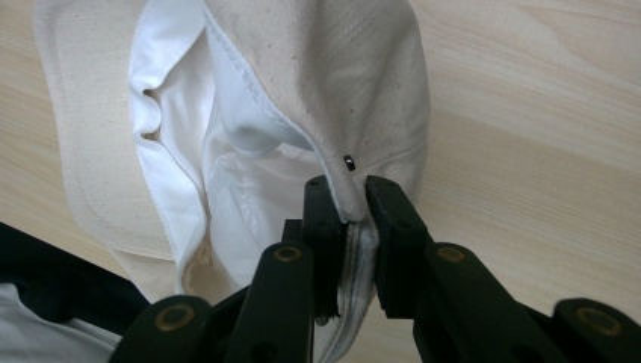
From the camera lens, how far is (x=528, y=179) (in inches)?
7.66

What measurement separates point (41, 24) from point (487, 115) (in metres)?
0.325

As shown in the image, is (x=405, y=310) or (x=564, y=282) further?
(x=564, y=282)

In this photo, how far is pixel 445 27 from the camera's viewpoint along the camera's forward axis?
7.79 inches

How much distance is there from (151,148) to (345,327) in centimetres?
19.6

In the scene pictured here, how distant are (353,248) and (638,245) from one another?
8.02 inches

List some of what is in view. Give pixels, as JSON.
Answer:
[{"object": "hat", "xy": [250, 97]}]

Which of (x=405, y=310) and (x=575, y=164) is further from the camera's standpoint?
(x=575, y=164)

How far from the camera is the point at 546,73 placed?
189mm

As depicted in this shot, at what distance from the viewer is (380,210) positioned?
0.082 metres

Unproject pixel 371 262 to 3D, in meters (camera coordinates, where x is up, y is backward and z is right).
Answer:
(-0.020, -0.081, 0.013)

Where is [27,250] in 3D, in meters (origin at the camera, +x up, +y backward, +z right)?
(-0.065, -0.308, -0.275)

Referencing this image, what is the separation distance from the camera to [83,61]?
0.237 metres

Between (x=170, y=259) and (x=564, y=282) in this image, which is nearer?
(x=564, y=282)

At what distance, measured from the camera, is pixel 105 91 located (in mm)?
237

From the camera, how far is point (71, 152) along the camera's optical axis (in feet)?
0.814

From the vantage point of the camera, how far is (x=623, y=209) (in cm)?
18.7

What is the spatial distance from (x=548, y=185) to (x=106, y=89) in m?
0.300
